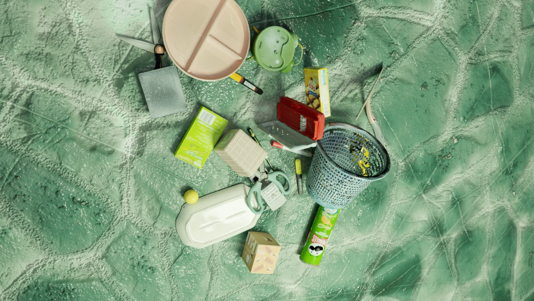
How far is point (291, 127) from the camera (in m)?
0.985
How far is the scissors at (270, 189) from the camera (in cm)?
114.8
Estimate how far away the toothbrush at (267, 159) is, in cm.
114.2
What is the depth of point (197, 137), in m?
1.037
